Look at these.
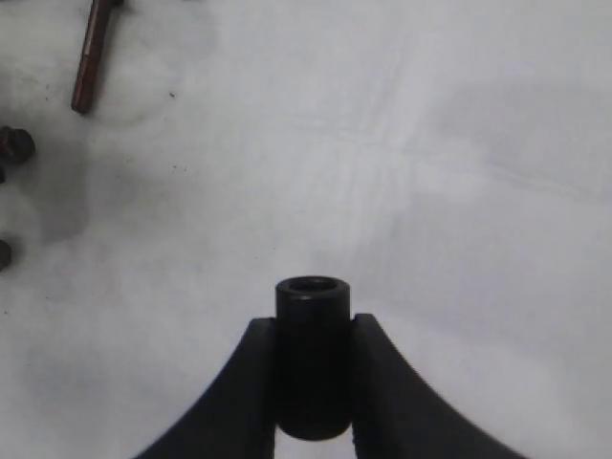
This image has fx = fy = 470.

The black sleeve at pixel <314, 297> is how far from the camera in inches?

4.1

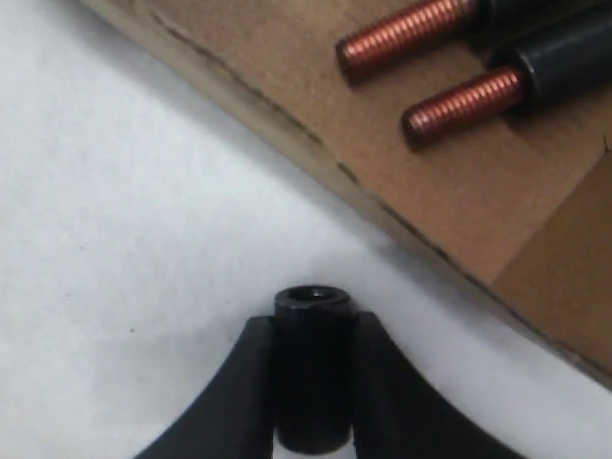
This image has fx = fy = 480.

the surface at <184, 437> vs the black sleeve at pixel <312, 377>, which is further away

black sleeve at pixel <312, 377>

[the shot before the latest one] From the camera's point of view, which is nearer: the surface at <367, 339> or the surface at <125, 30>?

surface at <367, 339>

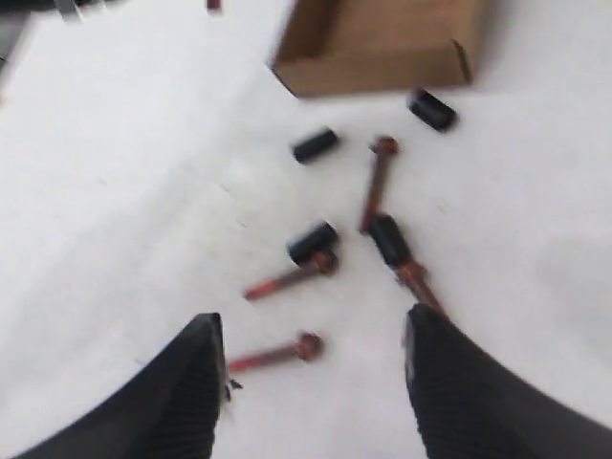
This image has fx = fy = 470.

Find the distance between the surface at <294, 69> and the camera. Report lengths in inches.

18.0

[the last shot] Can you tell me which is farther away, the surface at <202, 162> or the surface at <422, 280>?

surface at <202, 162>

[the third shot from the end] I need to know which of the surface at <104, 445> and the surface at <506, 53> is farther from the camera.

surface at <506, 53>

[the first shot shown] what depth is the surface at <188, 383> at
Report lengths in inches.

9.8

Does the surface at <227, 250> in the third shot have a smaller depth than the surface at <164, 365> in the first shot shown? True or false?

false

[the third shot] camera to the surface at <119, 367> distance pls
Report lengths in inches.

17.2

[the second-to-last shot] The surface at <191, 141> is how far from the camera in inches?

4.7

